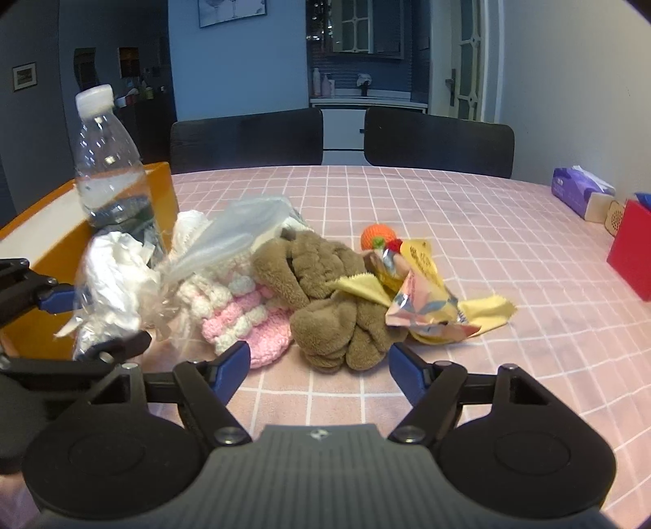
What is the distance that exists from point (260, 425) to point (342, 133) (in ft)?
6.426

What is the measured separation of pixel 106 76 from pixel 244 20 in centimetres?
184.6

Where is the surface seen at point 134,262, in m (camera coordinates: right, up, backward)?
(-0.113, 0.008, -0.159)

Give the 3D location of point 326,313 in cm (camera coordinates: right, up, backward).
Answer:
(0.3, -2.7, -21.7)

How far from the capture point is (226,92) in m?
1.623

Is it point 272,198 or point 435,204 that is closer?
point 272,198

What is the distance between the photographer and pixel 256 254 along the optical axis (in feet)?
0.772

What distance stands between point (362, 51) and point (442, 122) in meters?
1.798

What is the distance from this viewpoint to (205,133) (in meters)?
0.683

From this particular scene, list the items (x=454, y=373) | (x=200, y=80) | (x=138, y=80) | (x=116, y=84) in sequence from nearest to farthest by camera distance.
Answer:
1. (x=454, y=373)
2. (x=200, y=80)
3. (x=116, y=84)
4. (x=138, y=80)

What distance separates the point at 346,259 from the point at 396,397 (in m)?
0.118

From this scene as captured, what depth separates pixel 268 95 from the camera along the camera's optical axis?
1640 mm

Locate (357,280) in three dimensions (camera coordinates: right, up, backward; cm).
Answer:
(2.6, -0.4, -22.4)

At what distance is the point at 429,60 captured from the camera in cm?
152.1

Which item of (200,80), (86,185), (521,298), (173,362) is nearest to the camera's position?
(86,185)

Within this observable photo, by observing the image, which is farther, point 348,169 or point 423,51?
point 423,51

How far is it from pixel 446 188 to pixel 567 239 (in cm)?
25.7

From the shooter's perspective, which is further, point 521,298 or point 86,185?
point 521,298

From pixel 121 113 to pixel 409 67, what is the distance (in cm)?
264.6

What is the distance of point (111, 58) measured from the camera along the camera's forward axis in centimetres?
191.8

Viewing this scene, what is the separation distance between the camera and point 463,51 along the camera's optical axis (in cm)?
123.9

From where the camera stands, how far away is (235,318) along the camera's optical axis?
0.729 ft

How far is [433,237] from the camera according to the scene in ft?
1.296
